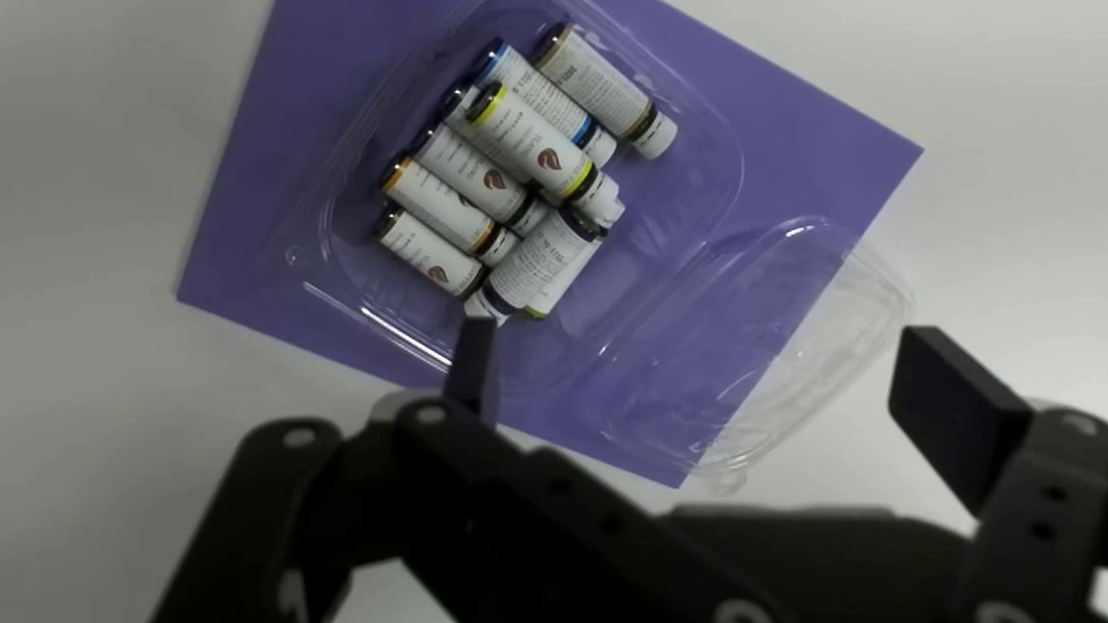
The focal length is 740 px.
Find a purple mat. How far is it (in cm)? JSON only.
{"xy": [810, 129], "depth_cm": 39.1}
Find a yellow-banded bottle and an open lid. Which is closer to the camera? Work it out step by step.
Yellow-banded bottle: pixel (532, 144), depth ≈ 33.6 cm
Open lid: pixel (840, 332), depth ≈ 44.9 cm
Depths: 33.6 < 44.9
Answer: yellow-banded bottle
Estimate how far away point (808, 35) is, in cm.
37.0
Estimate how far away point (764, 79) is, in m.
0.377
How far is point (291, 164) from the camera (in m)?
0.381
